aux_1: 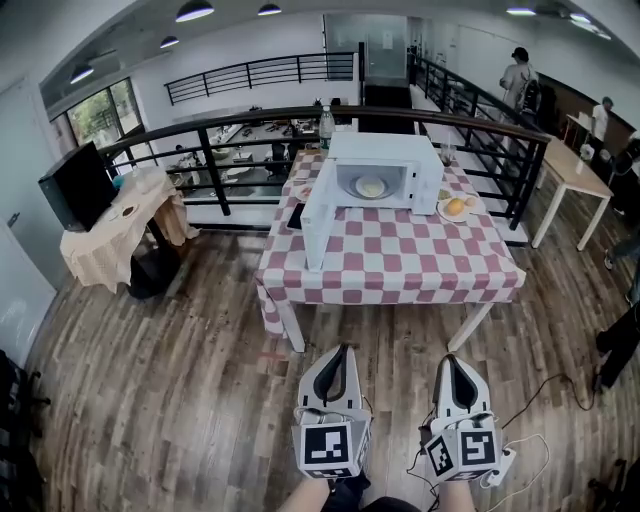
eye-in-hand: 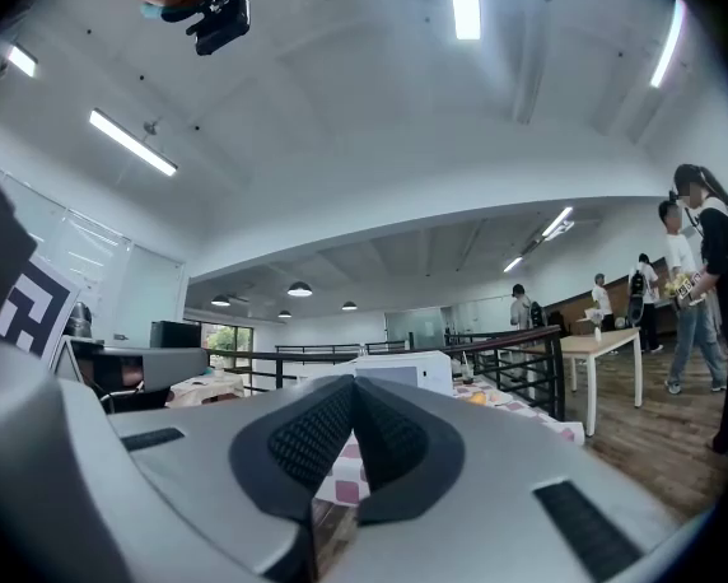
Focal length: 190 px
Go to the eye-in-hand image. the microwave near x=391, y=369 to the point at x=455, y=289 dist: 4.5 meters
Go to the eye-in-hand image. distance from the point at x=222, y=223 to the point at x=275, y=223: 1.3 meters
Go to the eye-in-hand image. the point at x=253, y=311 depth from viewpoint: 5.0 meters
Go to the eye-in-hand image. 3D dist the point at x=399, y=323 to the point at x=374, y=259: 1.8 meters
